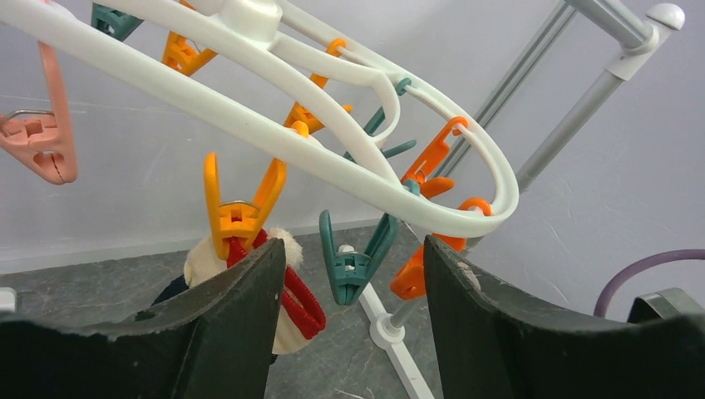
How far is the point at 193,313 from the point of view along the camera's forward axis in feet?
0.244

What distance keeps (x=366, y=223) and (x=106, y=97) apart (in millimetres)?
579

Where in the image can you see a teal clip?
(356,268)

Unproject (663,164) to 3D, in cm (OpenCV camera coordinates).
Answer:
(49.4, -5.9, 57.6)

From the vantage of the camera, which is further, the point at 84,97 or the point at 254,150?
the point at 254,150

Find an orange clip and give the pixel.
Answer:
[237, 217]

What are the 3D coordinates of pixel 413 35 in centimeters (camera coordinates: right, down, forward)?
(8.5, -25.4, 55.0)

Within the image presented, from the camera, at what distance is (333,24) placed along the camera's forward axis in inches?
18.45

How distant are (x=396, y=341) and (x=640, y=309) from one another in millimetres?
461

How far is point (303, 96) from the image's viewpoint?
5.66 inches

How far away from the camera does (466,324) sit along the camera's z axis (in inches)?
3.52

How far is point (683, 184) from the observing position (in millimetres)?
558

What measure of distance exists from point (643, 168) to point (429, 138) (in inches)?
14.95

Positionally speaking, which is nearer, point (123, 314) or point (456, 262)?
point (456, 262)

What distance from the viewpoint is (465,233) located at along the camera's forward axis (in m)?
0.151

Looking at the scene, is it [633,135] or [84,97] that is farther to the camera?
[633,135]

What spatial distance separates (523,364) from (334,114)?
0.357 ft

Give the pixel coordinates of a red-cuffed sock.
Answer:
(291, 299)

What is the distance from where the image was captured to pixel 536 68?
2.347 ft

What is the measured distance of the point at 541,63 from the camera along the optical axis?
0.708 m
